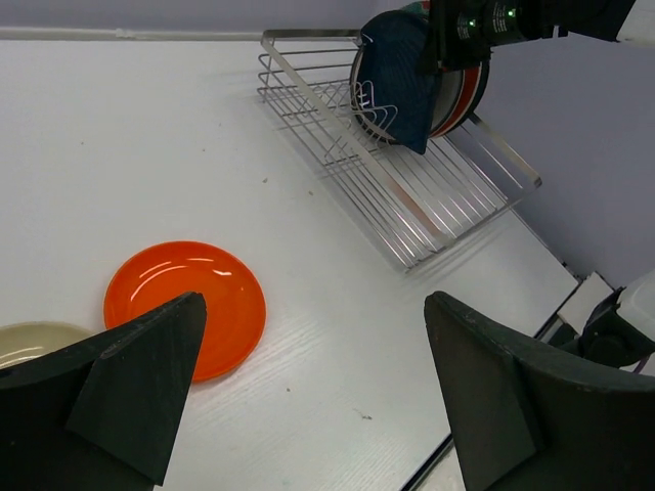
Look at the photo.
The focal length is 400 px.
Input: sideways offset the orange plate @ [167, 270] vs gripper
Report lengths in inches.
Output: left by 6.3 in
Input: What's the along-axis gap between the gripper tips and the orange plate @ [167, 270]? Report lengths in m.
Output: 0.160 m
